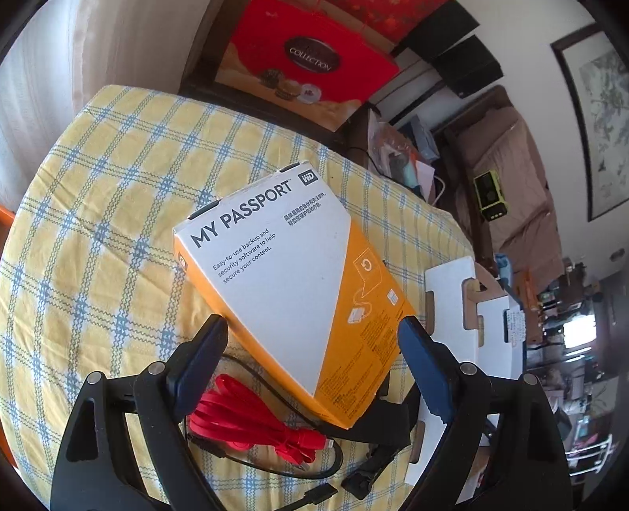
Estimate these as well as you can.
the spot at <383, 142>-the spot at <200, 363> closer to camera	the spot at <200, 363>
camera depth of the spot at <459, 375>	65mm
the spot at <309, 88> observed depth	438mm
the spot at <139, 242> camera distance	120mm
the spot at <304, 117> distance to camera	516mm
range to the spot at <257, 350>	114mm
